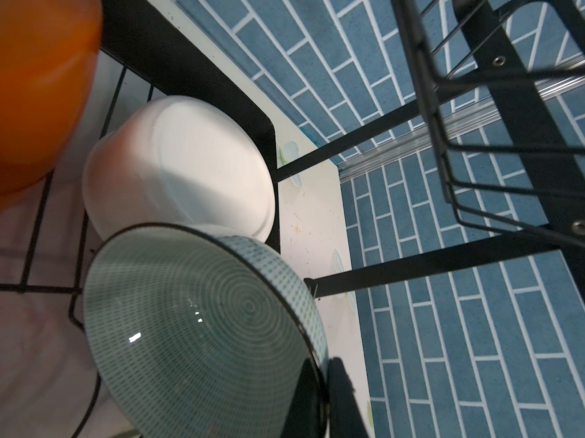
The point at column 264, row 181 and the point at column 169, row 408: distance in mm? Leave out the unit.
139
Checking: how far is the point at column 384, row 59 from my camera right now in mm? Leave out the unit.
376
Compute the depth of the point at column 169, row 408 in camera coordinates. I need it in mm. Leave out the unit.
114
